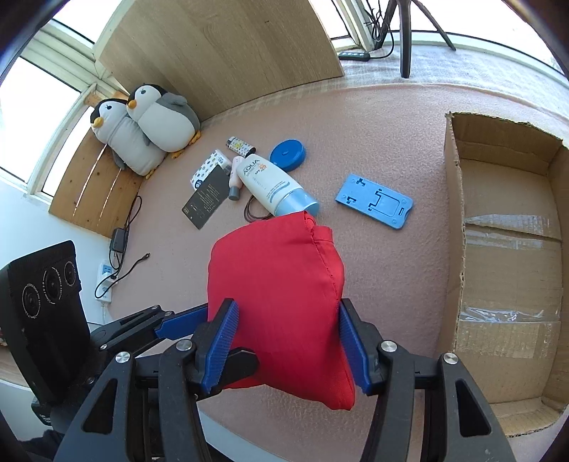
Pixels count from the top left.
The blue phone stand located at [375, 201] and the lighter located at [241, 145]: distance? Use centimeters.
24.3
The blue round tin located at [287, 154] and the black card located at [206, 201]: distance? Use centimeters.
14.7
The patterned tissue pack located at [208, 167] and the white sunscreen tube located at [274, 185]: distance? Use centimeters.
15.5
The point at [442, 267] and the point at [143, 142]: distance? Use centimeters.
65.6
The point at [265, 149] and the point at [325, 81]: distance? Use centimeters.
18.2
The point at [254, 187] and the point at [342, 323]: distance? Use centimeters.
20.3
